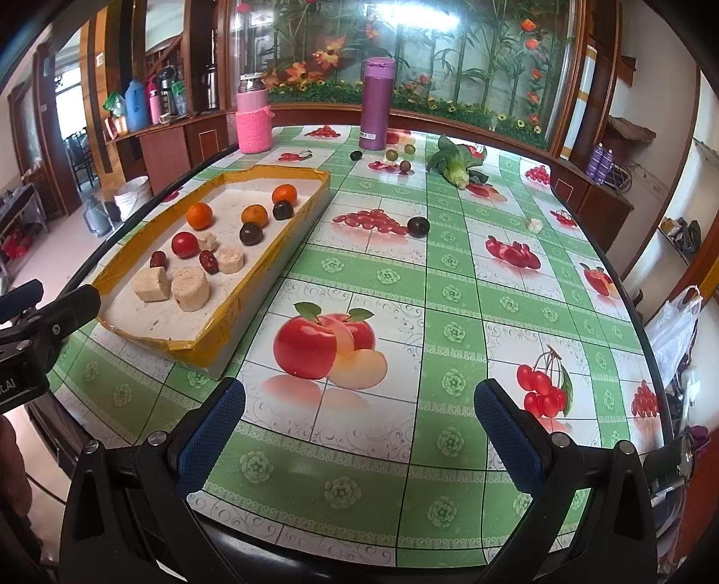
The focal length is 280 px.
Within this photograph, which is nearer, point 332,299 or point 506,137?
point 332,299

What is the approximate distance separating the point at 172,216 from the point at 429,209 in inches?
14.03

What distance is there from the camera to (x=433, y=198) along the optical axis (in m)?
0.40

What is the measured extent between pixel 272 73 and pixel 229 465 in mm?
1589

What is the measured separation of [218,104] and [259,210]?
1.49 meters

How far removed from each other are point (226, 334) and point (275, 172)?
27.4 centimetres

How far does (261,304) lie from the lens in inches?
8.93

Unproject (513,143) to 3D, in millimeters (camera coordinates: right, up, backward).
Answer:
(765, 766, -1037)

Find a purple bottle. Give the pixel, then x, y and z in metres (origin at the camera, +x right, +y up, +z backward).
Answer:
(378, 103), at (0.044, 0.409, -0.472)

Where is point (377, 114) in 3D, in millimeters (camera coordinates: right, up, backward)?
(42, 392, -490)

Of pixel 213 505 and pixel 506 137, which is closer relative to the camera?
pixel 213 505

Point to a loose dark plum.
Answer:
(418,226)

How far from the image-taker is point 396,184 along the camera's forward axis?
425 mm

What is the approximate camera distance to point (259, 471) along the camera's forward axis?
144 mm

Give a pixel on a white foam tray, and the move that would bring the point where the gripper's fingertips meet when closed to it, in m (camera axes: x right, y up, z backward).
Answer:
[270,252], offset (-0.070, 0.074, -0.081)

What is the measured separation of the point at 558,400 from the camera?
0.19m

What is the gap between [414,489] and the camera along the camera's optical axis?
5.67 inches

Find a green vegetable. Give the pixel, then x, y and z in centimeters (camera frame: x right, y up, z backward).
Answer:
[454,164], at (17.7, 24.6, -43.8)

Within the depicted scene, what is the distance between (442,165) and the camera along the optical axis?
0.46 m

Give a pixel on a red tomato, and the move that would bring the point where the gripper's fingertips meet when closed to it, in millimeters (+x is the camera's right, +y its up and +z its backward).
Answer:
(184, 244), offset (-190, 98, -127)

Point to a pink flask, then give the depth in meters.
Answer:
(254, 118), 0.448 meters

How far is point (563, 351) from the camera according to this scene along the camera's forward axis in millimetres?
222
